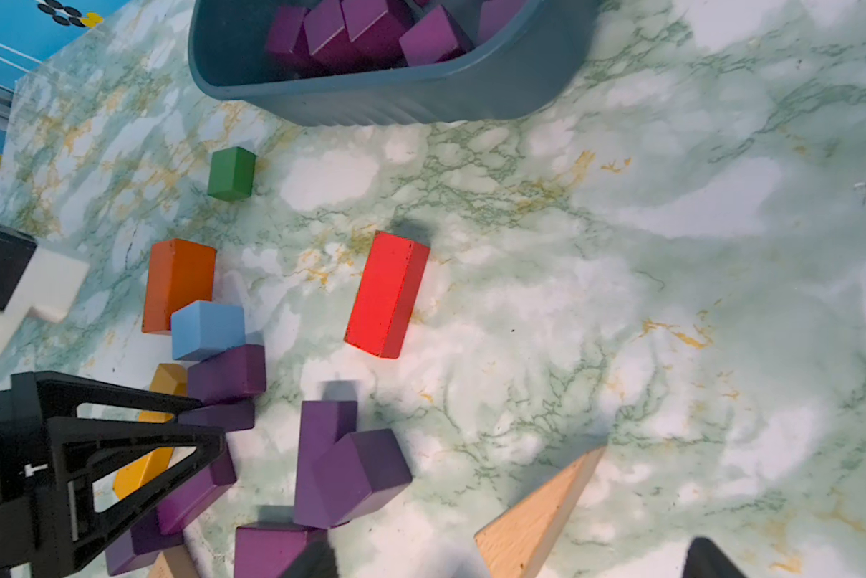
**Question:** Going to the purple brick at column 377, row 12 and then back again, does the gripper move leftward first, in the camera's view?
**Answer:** yes

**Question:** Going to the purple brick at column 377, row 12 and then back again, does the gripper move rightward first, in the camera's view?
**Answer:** no

